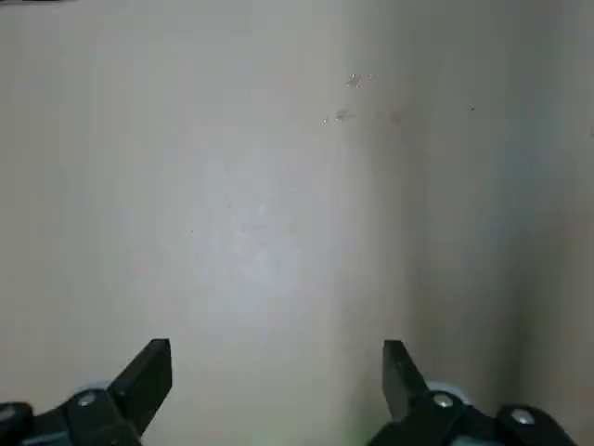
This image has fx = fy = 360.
the spot at (166, 221)/the spot at (387, 23) closer to camera ... The spot at (387, 23).
the spot at (166, 221) ↔ the spot at (387, 23) distance ... 0.45m.
the spot at (182, 47) depth (from camera) ... 0.53m.
the spot at (20, 256) depth value ... 0.62m.
the spot at (20, 256) distance from the spot at (202, 114) ... 0.41m.
depth at the spot at (345, 43) ... 0.51m.
the spot at (182, 47)–the spot at (345, 43) distance ... 0.24m.
